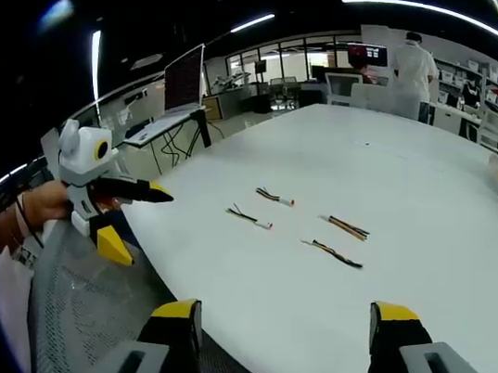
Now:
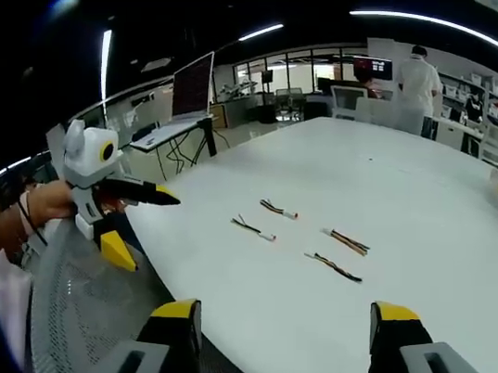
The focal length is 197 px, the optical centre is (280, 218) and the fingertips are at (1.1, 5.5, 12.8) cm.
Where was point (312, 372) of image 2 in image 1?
[312, 363]
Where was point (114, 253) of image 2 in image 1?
[111, 248]
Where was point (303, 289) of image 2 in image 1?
[302, 277]
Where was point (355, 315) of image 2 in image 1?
[355, 302]
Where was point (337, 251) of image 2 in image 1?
[335, 237]
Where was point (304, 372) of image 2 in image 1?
[304, 363]
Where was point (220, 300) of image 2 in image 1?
[217, 292]
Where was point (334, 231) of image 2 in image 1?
[332, 217]
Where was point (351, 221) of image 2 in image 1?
[347, 207]
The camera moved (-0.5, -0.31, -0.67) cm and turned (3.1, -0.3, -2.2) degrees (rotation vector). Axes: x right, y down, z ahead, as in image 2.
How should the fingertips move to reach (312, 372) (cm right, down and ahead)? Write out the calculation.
In image 1: (312, 363)
Lens distortion: too large to triangulate
Estimated depth ≈ 15.3 cm
Right of the camera ≈ 3.3 cm
Down from the camera ≈ 15.7 cm
From the fingertips = (right, down, depth) − fingertips = (3.3, 15.7, 15.3) − (1.1, 5.5, 12.8) = (2.2, 10.2, 2.5) cm
Would closing now pinch that exact spot? no
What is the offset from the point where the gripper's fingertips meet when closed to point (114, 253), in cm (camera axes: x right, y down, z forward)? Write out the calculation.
In image 1: (111, 248)
Lens distortion: too large to triangulate
Estimated depth ≈ 14.8 cm
Right of the camera ≈ -17.3 cm
Down from the camera ≈ 3.6 cm
From the fingertips = (right, down, depth) − fingertips = (-17.3, 3.6, 14.8) − (1.1, 5.5, 12.8) = (-18.4, -1.9, 2.0) cm
Would closing now pinch that exact spot? no
